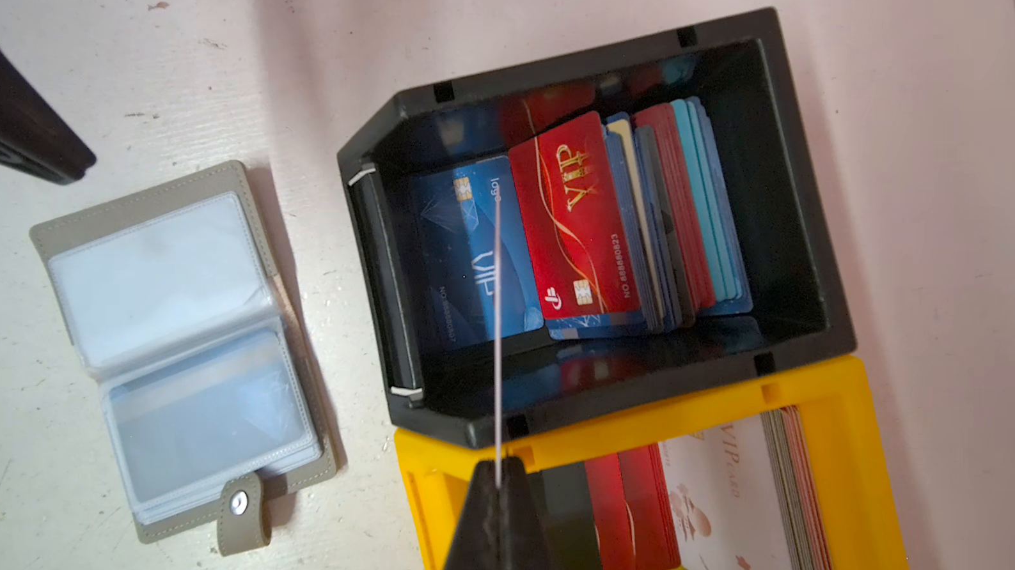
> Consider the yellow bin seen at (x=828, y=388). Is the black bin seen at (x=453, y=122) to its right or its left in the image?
left
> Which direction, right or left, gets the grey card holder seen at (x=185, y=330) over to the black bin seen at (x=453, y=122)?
right
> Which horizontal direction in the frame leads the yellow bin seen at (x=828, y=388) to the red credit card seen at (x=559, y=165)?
left
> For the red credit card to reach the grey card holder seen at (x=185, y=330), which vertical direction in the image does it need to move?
down
